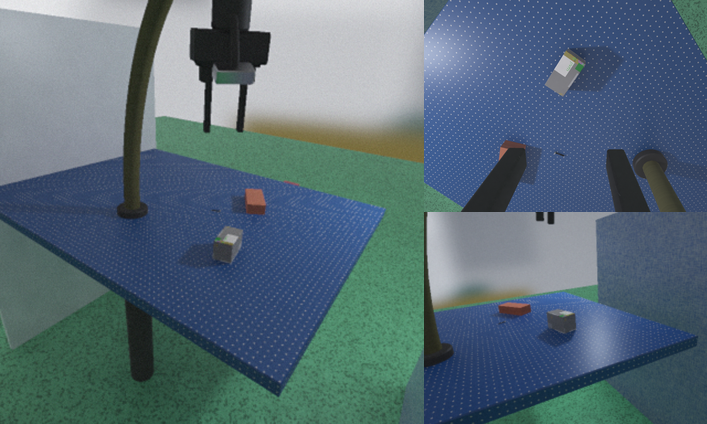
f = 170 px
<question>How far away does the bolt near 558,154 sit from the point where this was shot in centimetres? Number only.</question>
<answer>48.3</answer>
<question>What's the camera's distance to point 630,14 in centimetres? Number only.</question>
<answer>33.7</answer>
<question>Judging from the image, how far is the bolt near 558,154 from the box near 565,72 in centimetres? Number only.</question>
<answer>24.3</answer>
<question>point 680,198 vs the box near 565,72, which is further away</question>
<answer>point 680,198</answer>
